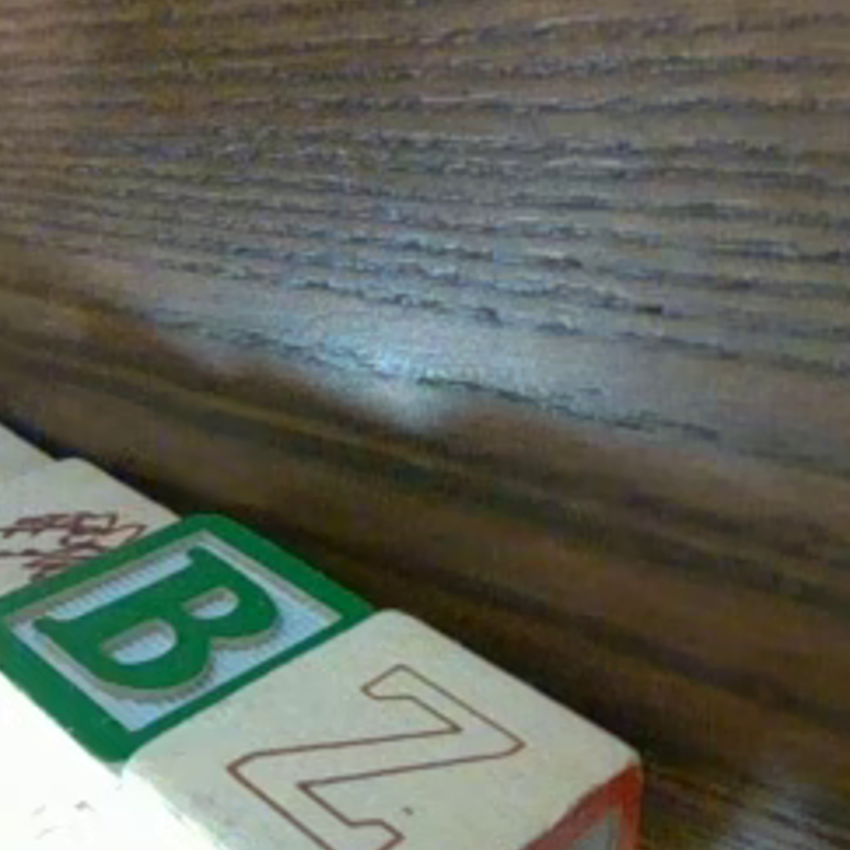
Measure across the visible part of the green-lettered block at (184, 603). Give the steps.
Actual size ≈ 2.9 cm
Endpoints: (28, 696), (278, 548)
Size in the image = sqrt((278 - 28)^2 + (696 - 548)^2) = 291 px
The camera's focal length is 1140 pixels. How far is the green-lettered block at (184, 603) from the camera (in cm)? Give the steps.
Distance from the camera = focal length * actual size / size in the image = 1140 * 2.9 / 291 = 11.4 cm
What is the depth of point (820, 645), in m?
0.087
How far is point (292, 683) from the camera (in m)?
0.100
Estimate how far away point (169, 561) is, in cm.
11.7
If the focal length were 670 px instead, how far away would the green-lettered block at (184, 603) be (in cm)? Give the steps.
Distance from the camera = focal length * actual size / size in the image = 670 * 2.9 / 291 = 6.7 cm
